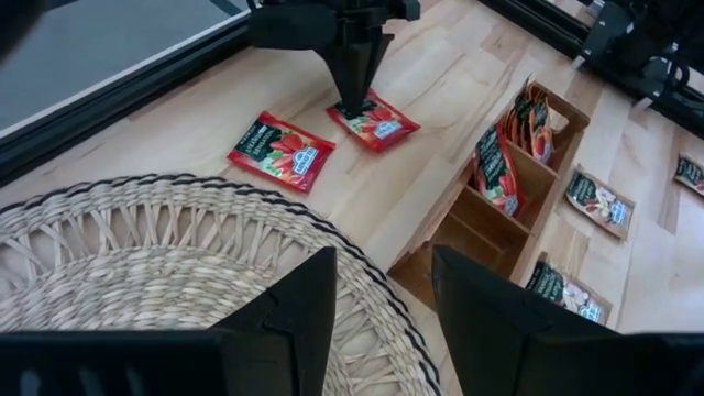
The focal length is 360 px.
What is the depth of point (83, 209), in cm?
24.8
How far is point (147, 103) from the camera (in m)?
0.310
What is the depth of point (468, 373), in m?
0.081
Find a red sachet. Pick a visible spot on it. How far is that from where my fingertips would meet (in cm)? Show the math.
Where the fingertips would meet: at (387, 263), depth ≈ 11.0 cm
Red sachet: at (277, 150), depth ≈ 31.4 cm
Forward = object depth - fingertip depth = 31.4 - 11.0 = 20.4 cm
Right of the fingertips ≈ -7.7 cm
Down from the fingertips ≈ -6.4 cm
Distance = √(forward² + right² + down²) = √(20.4² + (-7.7)² + (-6.4)²) = 22.7 cm
